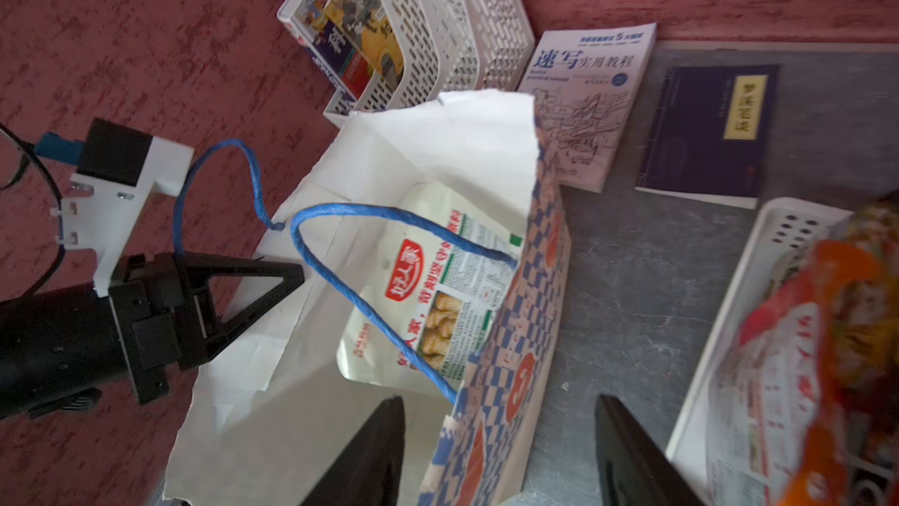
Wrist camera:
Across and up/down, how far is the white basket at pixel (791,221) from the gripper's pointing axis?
right by 27.3 centimetres, down by 6.3 centimetres
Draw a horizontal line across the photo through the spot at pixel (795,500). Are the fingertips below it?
no
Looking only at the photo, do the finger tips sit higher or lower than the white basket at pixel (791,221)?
lower
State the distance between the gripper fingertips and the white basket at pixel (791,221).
~36.5 centimetres
